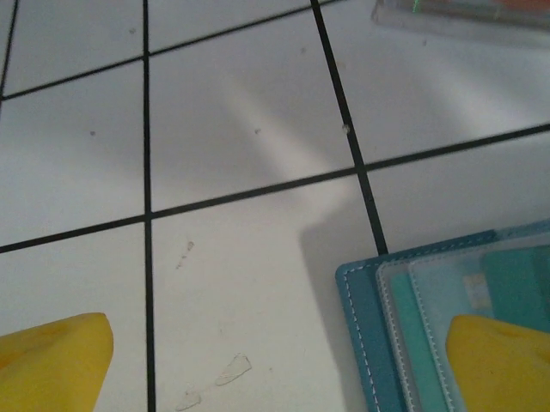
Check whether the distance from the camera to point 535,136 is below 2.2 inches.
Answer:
No
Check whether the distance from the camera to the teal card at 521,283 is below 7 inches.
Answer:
Yes
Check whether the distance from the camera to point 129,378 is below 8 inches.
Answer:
Yes
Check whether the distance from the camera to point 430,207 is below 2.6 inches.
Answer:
No
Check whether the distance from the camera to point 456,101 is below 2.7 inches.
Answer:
No
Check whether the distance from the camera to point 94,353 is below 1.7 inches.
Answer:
No
